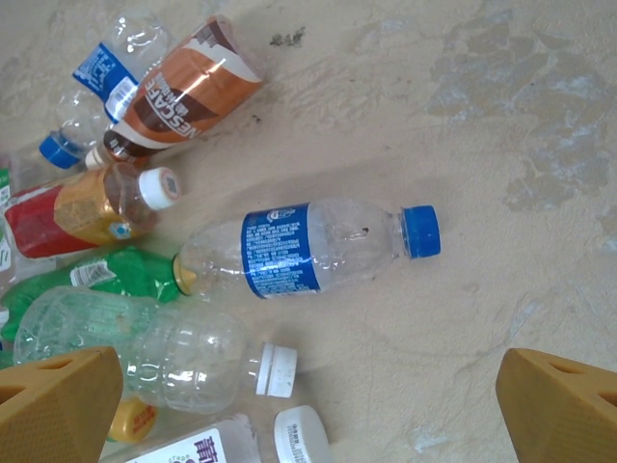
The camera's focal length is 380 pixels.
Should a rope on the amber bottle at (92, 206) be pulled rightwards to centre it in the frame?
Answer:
Yes.
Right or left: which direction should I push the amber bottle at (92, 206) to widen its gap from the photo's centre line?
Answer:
Left.
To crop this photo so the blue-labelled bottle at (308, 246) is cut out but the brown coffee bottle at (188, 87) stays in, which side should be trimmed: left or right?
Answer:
Right.
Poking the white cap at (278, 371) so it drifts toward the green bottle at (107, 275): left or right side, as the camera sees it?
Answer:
Right.
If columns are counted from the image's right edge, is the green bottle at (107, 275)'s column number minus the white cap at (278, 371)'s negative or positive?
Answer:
Positive.
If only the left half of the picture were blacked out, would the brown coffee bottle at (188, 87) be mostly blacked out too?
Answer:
Yes.
